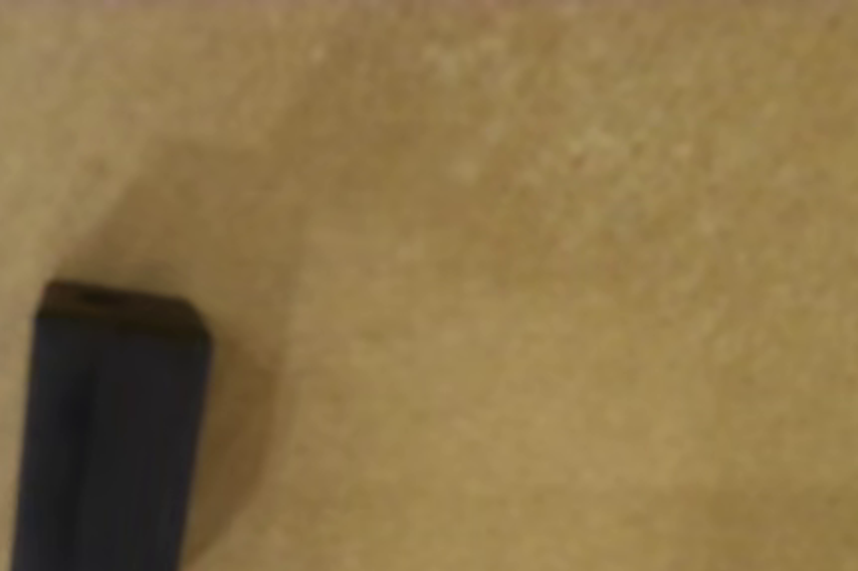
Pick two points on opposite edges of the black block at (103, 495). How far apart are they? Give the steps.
Real size ~ 1.3 cm
Edges: (20, 484), (186, 506)
Size in pixels = sqrt((186 - 20)**2 + (506 - 484)**2) = 167 px
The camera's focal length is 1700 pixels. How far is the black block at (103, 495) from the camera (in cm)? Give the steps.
Distance from the camera = focal length * real size / size in pixels = 1700 * 1.3 / 167 = 13.2 cm
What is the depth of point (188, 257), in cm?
13.9
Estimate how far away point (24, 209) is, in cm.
13.7
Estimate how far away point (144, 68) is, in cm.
13.4
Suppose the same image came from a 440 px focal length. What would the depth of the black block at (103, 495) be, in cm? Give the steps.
Distance from the camera = focal length * real size / size in pixels = 440 * 1.3 / 167 = 3.4 cm
